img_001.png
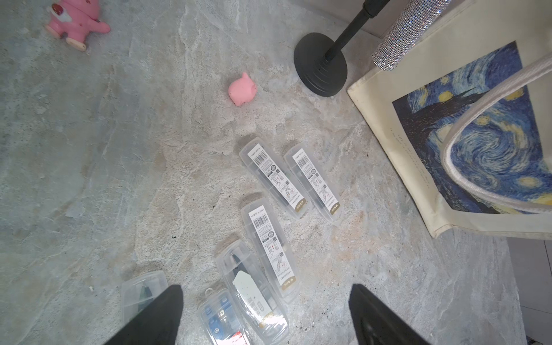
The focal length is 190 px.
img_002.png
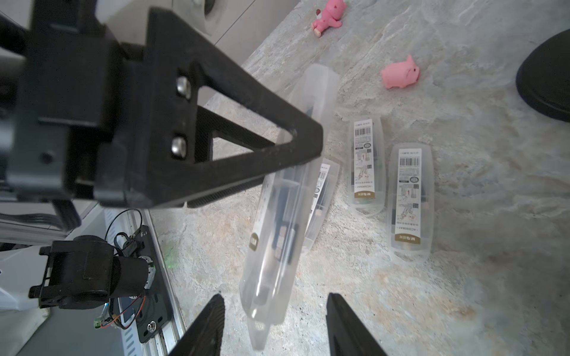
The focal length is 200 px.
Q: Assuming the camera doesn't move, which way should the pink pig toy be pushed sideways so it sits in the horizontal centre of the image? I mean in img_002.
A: left
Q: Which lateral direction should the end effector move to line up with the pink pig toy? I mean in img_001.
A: left
